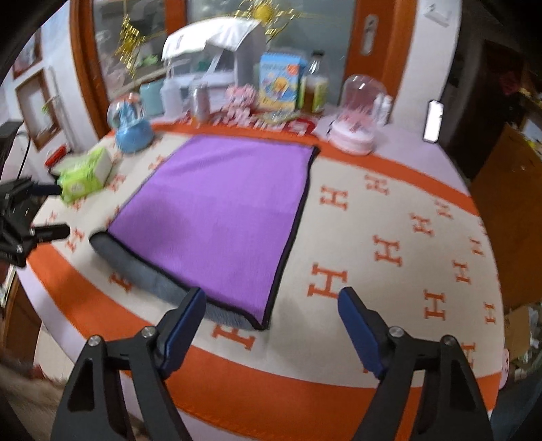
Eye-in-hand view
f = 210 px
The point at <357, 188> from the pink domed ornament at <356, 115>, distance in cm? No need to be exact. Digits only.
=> 17
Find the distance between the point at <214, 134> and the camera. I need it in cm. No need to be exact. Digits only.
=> 44
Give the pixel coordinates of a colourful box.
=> <279, 82>
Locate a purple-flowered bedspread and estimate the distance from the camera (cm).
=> No purple-flowered bedspread in this image.
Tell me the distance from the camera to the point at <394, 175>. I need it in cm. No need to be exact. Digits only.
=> 38
